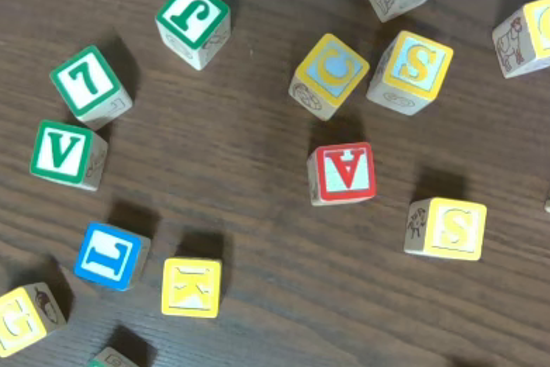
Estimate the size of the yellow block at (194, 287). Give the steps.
Real span ≈ 3.1 cm
Endpoints: (162, 286), (220, 289)
Span in the image = √((220 − 162)² + (289 − 286)²) = 58 px
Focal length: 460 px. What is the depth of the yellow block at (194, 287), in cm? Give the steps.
Distance = focal length × real span ÷ span in the image = 460 × 3.1 ÷ 58 = 24.6 cm
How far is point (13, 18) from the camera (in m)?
0.28
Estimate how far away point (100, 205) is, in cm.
27.5
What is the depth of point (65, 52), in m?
0.28
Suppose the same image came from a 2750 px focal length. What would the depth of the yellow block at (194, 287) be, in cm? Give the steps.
Distance = focal length × real span ÷ span in the image = 2750 × 3.1 ÷ 58 = 147.0 cm
